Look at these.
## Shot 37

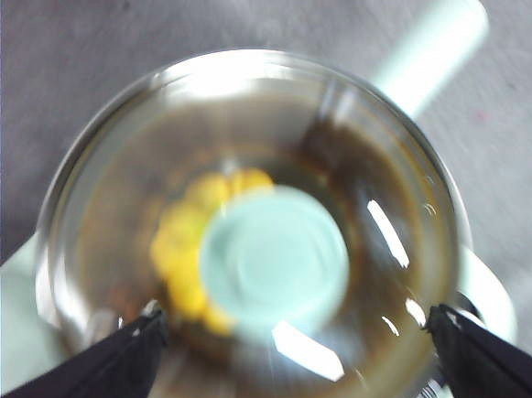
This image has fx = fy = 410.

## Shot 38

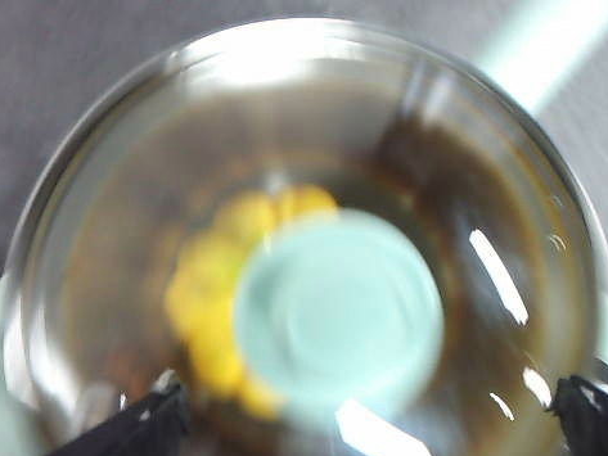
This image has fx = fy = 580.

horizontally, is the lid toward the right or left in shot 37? left
